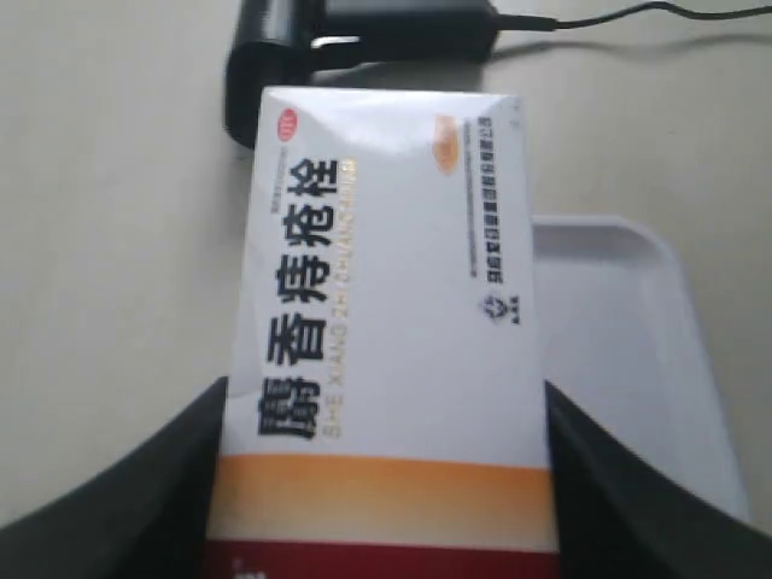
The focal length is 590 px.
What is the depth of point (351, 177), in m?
0.110
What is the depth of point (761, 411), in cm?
26.6
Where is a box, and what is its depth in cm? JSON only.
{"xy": [387, 279], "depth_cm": 10.4}
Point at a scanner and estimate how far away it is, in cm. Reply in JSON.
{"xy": [361, 36], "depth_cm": 32.7}
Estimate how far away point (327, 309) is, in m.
0.101
